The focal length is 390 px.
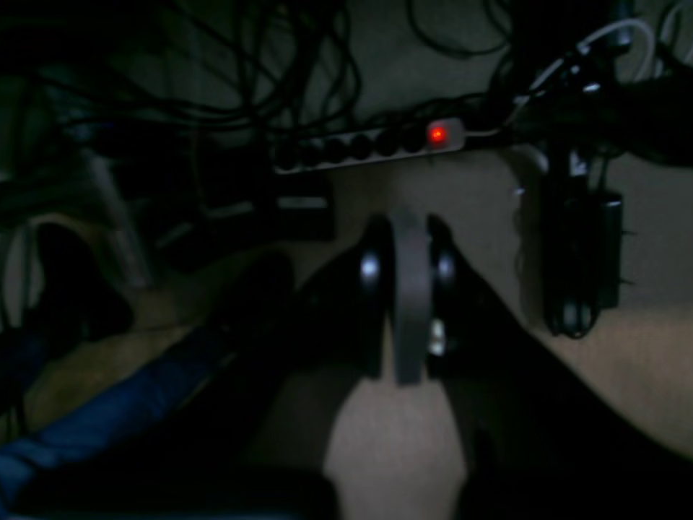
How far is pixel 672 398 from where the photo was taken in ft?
1.843

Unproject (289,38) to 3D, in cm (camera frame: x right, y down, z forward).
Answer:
(-5.7, -23.2, 42.2)

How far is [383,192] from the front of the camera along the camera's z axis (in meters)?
0.531

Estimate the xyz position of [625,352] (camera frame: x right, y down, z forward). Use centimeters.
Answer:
(43.9, 14.6, 56.0)

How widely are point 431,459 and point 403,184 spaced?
1.851 feet

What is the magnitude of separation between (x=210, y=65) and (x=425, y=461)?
2.477ft

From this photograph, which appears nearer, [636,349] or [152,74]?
[152,74]

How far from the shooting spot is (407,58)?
0.404m

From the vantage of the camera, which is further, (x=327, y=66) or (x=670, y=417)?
(x=670, y=417)

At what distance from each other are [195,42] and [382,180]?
25.7cm

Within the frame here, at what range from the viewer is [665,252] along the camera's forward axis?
49.3 cm

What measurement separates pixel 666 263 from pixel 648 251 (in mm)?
32

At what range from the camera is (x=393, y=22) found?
1.294ft

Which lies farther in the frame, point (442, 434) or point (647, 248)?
point (442, 434)

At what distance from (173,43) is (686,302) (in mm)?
743

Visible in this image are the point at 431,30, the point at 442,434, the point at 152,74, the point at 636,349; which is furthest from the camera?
the point at 442,434

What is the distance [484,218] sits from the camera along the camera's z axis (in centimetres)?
50.3

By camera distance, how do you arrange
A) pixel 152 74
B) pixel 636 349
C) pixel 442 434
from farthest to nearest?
pixel 442 434, pixel 636 349, pixel 152 74

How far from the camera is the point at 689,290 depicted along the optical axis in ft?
1.644

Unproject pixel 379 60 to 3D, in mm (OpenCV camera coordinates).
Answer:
(36, -210, 411)

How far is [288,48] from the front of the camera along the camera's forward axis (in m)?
0.426

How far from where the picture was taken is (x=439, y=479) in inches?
30.40

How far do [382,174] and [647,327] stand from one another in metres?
0.463
